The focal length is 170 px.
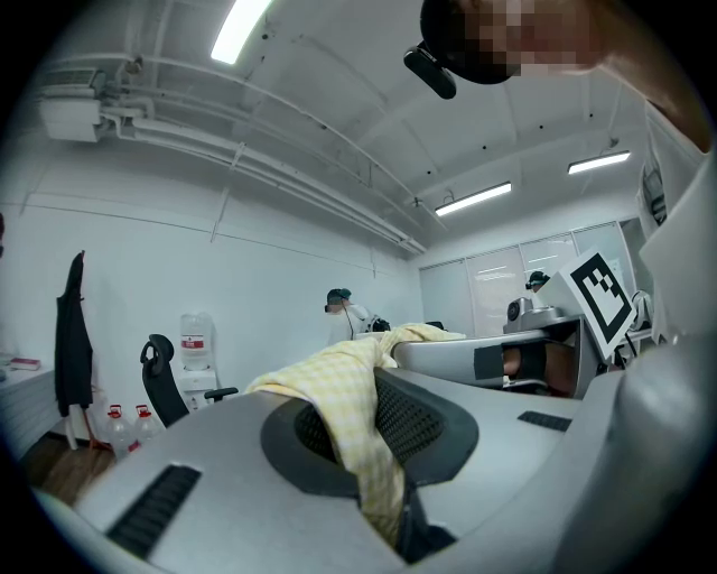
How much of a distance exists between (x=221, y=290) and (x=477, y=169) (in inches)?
144.58

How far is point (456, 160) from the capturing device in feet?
7.16

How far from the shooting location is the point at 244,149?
41.46 inches

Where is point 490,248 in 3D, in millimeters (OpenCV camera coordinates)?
(2439, -653, 2626)

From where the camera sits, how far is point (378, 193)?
7.860 feet

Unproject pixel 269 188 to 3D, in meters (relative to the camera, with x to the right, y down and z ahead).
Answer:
(-1.083, -1.163, 1.777)

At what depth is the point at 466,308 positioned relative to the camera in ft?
9.30

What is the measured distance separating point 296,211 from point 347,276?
3.716 feet

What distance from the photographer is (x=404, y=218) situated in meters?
3.51

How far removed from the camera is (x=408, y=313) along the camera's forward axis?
135.35 inches

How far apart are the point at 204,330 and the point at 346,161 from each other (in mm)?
2733

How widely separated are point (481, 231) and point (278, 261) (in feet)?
11.44

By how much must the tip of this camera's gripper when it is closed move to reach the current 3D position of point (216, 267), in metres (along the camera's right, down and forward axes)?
(-1.303, -0.203, 1.176)

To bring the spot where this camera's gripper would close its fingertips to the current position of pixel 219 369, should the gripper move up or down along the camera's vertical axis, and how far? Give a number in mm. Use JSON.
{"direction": "down", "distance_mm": 691}

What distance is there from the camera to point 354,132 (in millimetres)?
1828

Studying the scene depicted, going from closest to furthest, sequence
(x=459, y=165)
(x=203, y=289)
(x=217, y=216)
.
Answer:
(x=203, y=289) < (x=217, y=216) < (x=459, y=165)

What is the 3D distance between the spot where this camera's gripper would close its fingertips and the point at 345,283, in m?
2.28

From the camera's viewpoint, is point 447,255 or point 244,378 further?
point 447,255

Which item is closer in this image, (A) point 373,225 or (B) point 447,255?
(A) point 373,225

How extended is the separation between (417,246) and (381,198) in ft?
3.83

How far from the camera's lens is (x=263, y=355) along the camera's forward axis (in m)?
1.44

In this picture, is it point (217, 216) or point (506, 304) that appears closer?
point (217, 216)

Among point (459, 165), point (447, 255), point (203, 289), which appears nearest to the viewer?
point (203, 289)

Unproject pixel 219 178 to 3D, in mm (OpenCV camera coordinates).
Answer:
(-1498, -1133, 1340)

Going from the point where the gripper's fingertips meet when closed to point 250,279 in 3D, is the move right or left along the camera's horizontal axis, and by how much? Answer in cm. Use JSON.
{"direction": "left", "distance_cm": 106.4}

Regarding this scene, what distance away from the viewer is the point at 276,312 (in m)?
1.63

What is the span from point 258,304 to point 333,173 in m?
2.19
